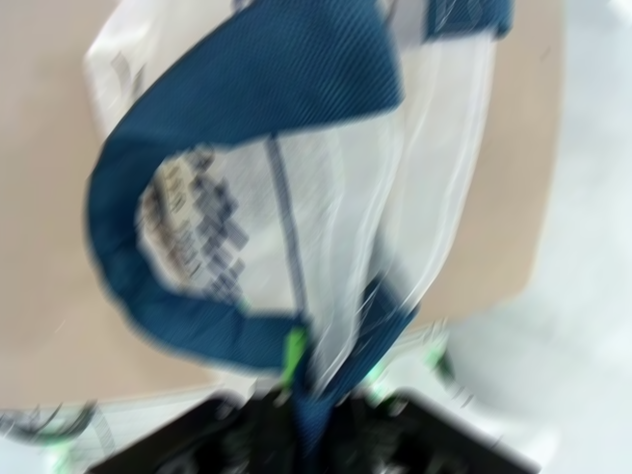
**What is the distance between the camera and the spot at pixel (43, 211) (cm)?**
27.2

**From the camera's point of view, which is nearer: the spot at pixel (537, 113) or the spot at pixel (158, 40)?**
spot at pixel (158, 40)

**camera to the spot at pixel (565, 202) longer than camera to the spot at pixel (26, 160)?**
yes

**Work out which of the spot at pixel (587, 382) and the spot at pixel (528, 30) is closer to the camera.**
spot at pixel (528, 30)

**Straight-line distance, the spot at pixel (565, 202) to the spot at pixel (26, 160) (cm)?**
84.5

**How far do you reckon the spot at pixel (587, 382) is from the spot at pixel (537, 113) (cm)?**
56.7

